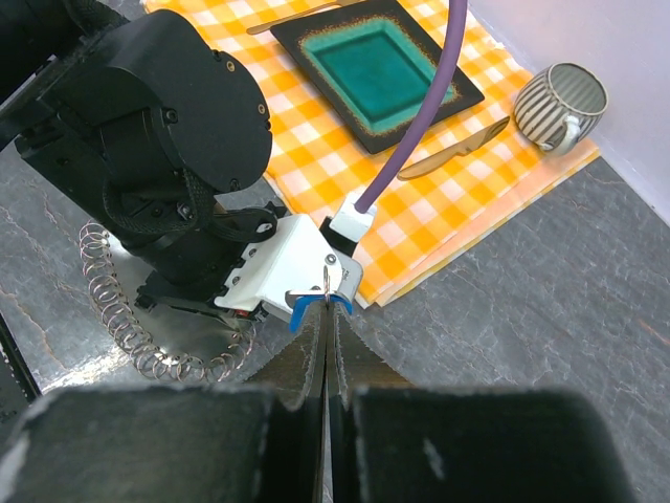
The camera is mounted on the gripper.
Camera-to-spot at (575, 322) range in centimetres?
About 44.7 cm.
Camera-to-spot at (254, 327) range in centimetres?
About 35.9 cm.
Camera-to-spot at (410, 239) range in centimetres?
About 43.3 cm.
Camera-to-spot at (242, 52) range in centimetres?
About 48.6 cm.
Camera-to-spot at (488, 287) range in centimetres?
About 43.9 cm.
